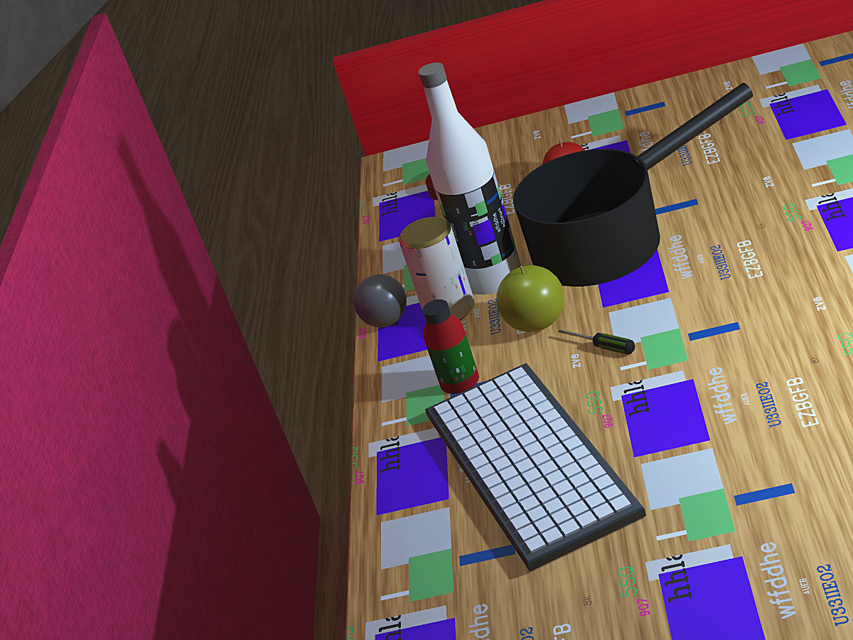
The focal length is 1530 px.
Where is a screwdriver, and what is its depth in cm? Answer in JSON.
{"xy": [608, 342], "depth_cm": 174.8}
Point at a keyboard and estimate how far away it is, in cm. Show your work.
Position in the image: (533, 466)
Endpoints: (481, 498), (582, 431)
Apparent size = sqrt((582 - 481)^2 + (498 - 431)^2) = 121 px
Real size: about 13.3 cm
Distance = focal length * real size / apparent size = 1530 * 13.3 / 121 = 168.2 cm
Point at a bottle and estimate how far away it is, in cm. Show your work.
Position in the image: (467, 188)
Endpoints: (434, 187), (493, 169)
Apparent size = sqrt((493 - 434)^2 + (187 - 169)^2) = 62 px
Real size: about 7.4 cm
Distance = focal length * real size / apparent size = 1530 * 7.4 / 62 = 182.6 cm
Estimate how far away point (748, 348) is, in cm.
169.2
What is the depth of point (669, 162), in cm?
206.1
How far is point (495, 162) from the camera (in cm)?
219.2
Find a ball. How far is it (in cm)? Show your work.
Position in the image: (379, 300)
Endpoints: (353, 300), (406, 300)
Apparent size = 406 - 353 = 53 px
Real size: about 6.5 cm
Distance = focal length * real size / apparent size = 1530 * 6.5 / 53 = 187.6 cm
